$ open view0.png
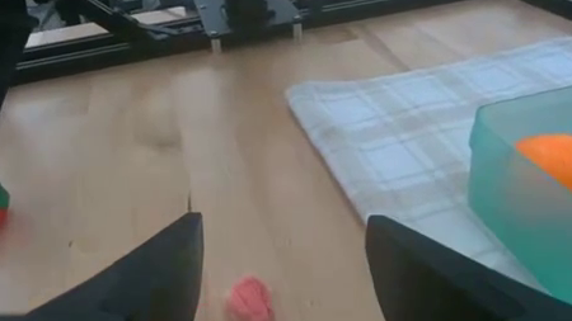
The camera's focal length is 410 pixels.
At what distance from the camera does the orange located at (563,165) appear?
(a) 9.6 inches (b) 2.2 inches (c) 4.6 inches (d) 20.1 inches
a

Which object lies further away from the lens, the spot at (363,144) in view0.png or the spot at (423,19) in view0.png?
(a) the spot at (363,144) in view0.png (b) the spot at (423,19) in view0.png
b

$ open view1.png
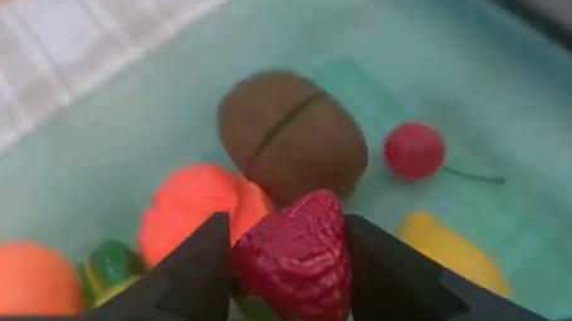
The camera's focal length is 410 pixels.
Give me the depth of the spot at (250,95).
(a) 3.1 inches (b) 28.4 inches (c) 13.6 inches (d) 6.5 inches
d

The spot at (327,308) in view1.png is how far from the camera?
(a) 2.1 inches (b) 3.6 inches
b

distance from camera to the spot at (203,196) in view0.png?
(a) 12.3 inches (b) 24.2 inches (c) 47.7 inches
a

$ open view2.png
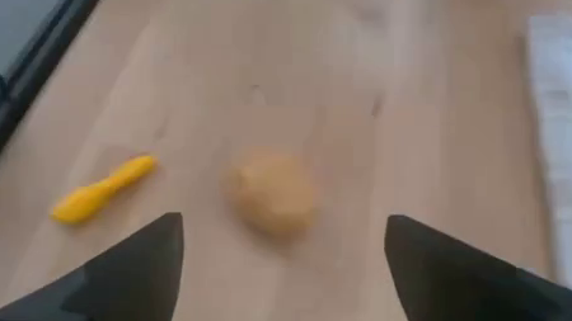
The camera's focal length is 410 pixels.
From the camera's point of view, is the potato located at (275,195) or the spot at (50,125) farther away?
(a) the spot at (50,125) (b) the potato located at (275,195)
a

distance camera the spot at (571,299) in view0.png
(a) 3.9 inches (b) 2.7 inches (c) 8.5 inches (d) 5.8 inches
c

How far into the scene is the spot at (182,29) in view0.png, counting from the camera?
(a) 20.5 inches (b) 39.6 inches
a

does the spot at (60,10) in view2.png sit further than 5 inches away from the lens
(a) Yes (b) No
a

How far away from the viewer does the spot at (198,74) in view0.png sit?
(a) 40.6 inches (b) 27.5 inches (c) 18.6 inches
c

